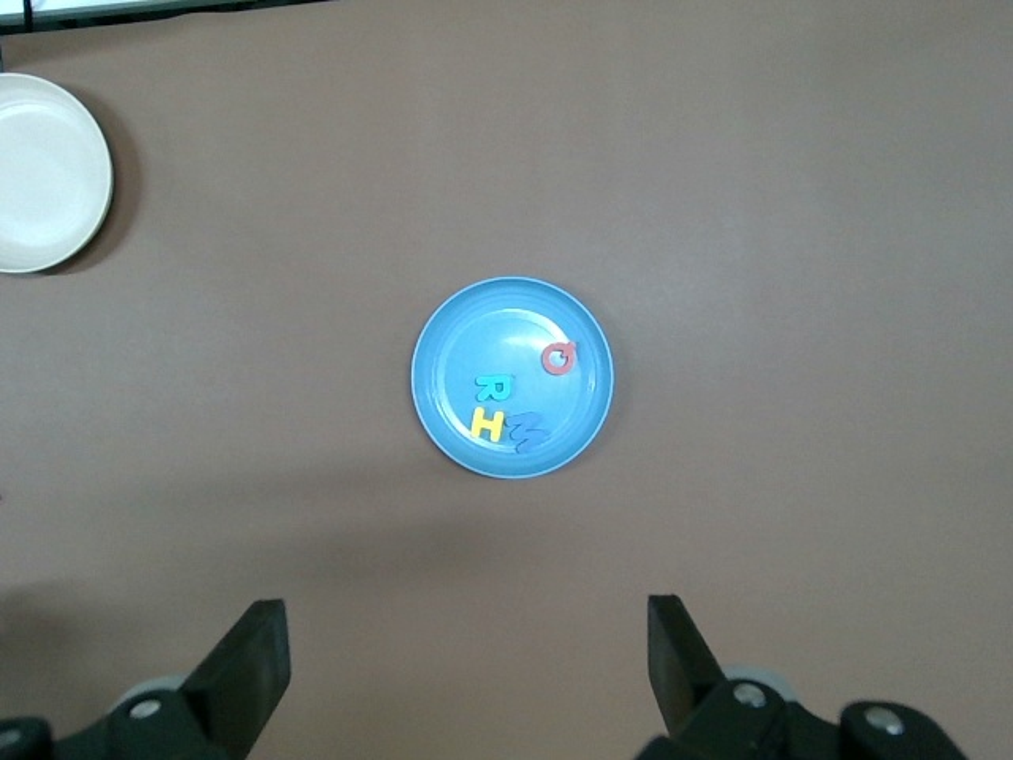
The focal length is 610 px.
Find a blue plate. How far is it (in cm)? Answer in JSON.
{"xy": [512, 363], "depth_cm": 61.6}
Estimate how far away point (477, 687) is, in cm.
63.4
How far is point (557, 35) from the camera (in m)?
0.61
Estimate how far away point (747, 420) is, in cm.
61.4
